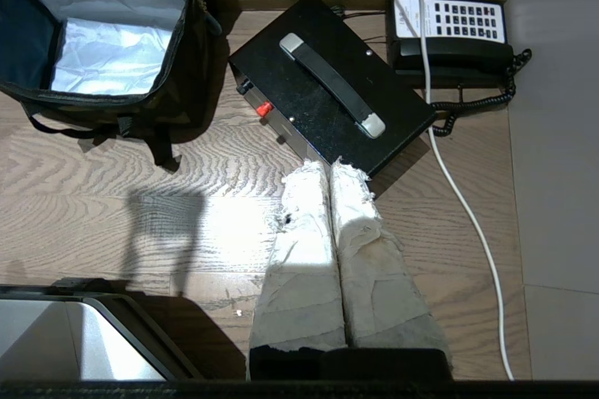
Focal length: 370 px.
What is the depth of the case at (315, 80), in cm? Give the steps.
Real size ~ 27.8 cm
Edge pixels: (264, 27), (392, 158)
Apparent size = sqrt((392 - 264)**2 + (158 - 27)**2) = 183 px
Depth = focal length * real size / apparent size = 370 * 27.8 / 183 = 56.2 cm
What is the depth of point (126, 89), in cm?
68.0
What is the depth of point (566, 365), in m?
0.552
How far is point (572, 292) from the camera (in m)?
0.538
